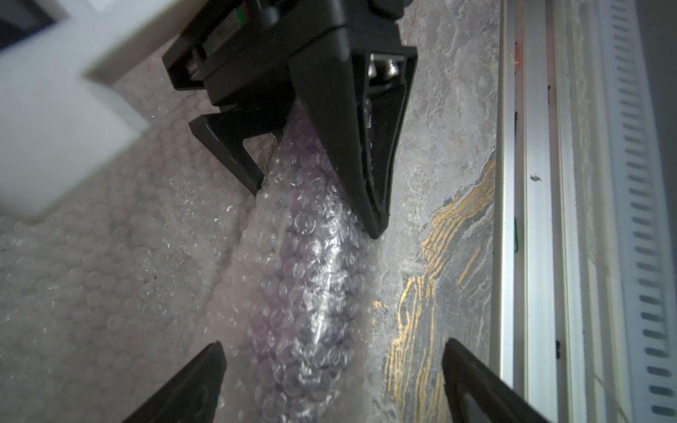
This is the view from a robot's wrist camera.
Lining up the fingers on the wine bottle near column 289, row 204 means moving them 0.019 metres left and 0.044 metres up.
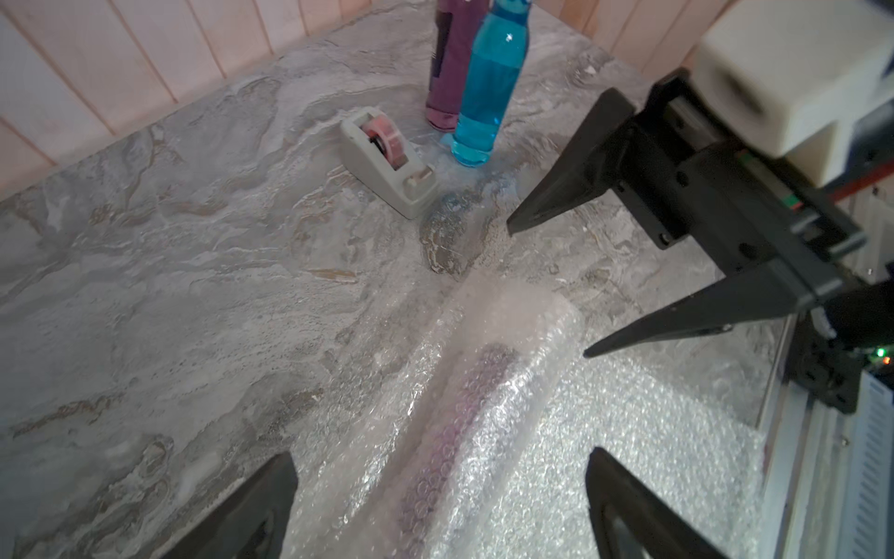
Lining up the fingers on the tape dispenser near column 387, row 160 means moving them 0.054 metres left and 0.050 metres up.
